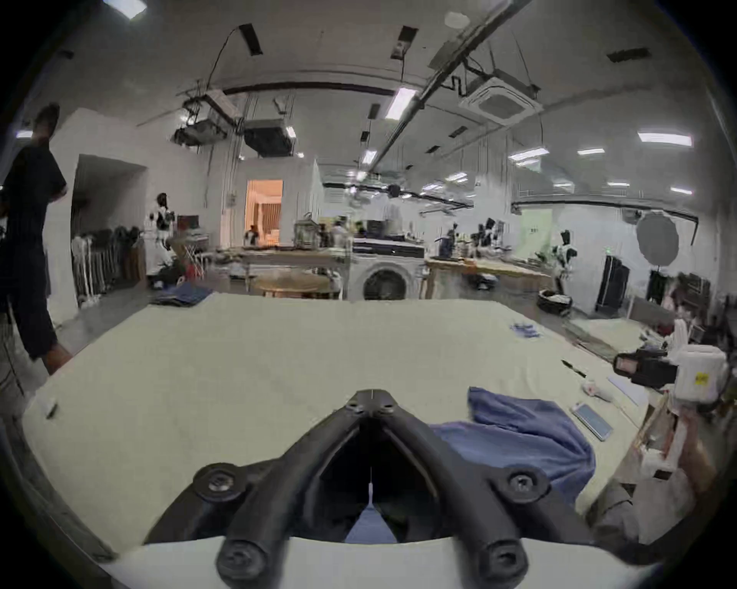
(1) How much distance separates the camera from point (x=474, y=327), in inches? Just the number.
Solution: 35.0
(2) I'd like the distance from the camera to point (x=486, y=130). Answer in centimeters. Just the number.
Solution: 525.5
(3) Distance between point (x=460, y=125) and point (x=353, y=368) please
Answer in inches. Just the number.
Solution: 340.7
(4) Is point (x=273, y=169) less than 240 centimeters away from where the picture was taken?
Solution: No.
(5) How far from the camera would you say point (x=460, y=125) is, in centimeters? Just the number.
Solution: 570.0
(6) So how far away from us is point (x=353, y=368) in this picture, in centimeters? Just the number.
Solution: 56.9
